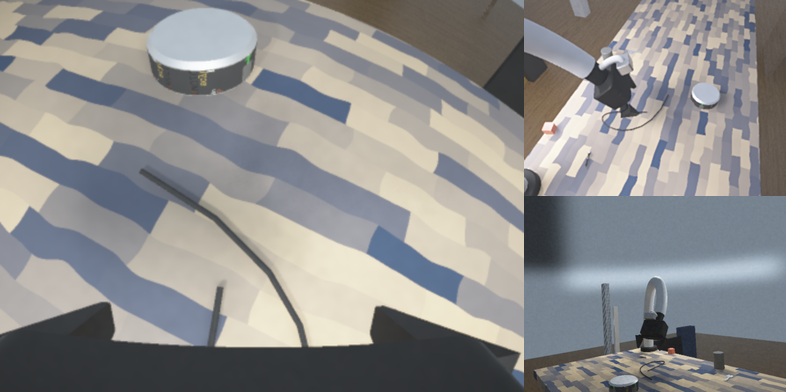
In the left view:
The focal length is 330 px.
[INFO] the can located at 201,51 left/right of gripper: left
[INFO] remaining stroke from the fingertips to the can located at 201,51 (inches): 5.7
